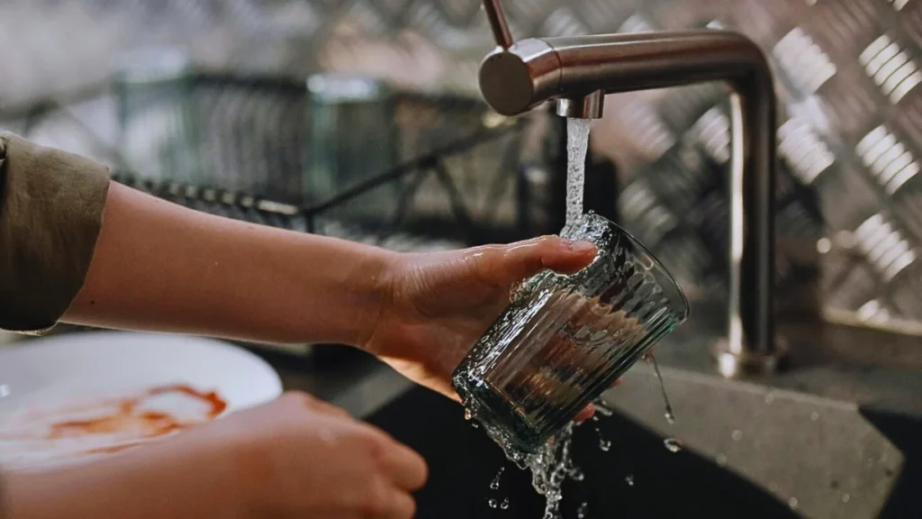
How far is the black dish rack at [427, 180] from me, looking through this camera? In cm, please. 93.5 cm
What is the Euclidean distance between the faucet spout at [664, 69] and the drinking glass at [568, 338]? In cm, please. 12.8 cm
If you measured straight from the surface at [572, 91] to the black dish rack at [427, 180] with a ruler, what would you get? In cm, please. 35.7 cm
The faucet spout — depth? In cm, please. 63.3 cm
Between the surface at [31, 309] and the surface at [468, 20], what's closest to the camera? the surface at [31, 309]
What is the direct line distance between the surface at [468, 20] and the surface at [55, 287]? In cm, please. 39.5 cm
What depth would a depth sensor at the camera report for the drinking glass at [568, 338]? In cm, please. 59.1 cm
